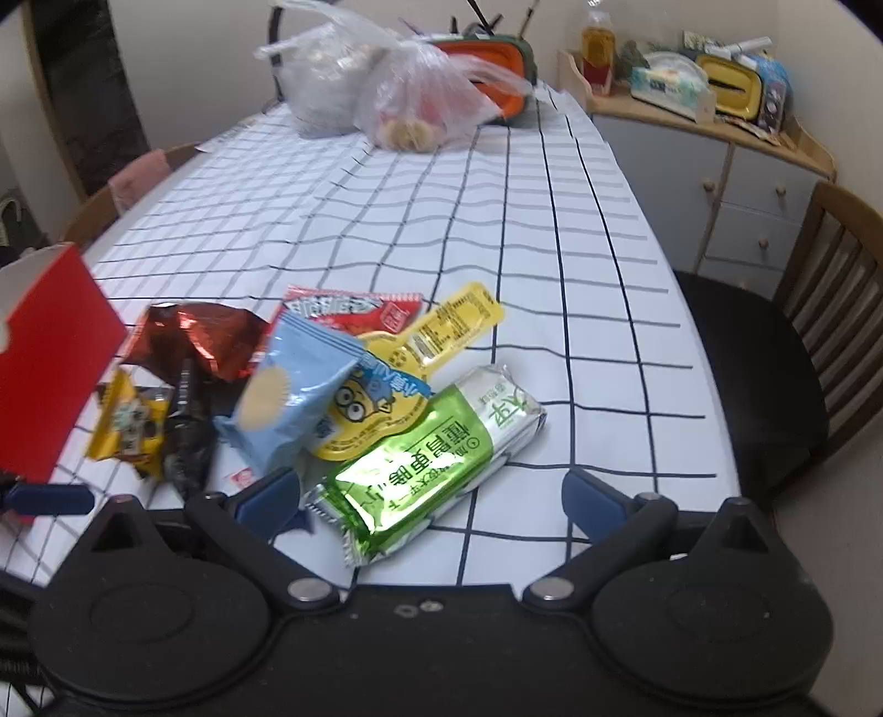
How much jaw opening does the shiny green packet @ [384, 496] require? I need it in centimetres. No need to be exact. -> 4 centimeters
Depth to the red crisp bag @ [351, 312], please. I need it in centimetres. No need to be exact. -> 25 centimeters
